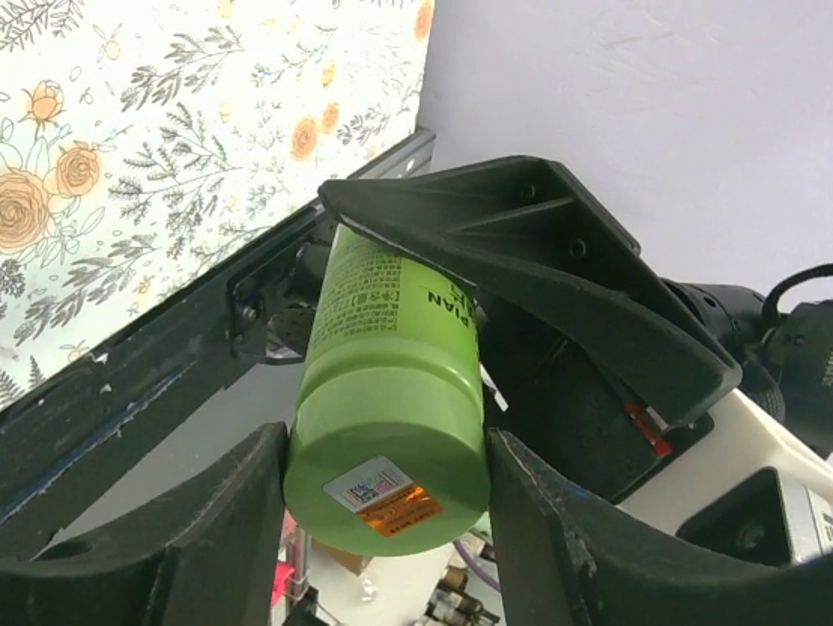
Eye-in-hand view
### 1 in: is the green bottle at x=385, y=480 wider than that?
Yes.

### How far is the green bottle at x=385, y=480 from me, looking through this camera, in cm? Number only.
13.3

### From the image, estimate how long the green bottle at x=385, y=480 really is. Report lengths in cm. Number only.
8.0

